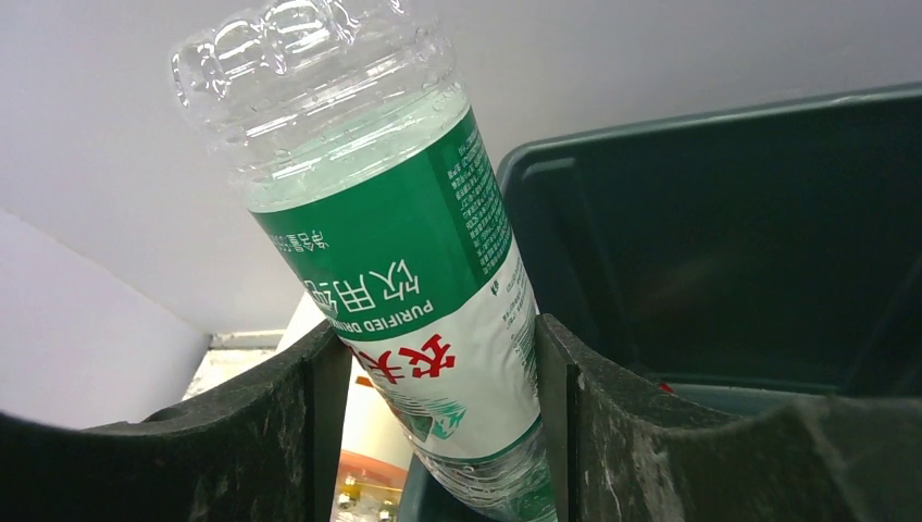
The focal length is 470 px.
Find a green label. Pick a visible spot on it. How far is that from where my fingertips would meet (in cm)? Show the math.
Where the fingertips would meet: at (442, 322), depth ≈ 14.9 cm
Green label: at (395, 247), depth ≈ 10.3 cm
Forward = object depth − fingertip depth = 10.3 − 14.9 = -4.6 cm
Right of the fingertips ≈ -0.8 cm
Down from the fingertips ≈ -2.2 cm
Straight-line distance = √(forward² + right² + down²) = √((-4.6)² + (-0.8)² + (-2.2)²) = 5.2 cm
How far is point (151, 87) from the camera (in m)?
0.420
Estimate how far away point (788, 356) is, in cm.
43.8
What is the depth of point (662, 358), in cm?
50.0
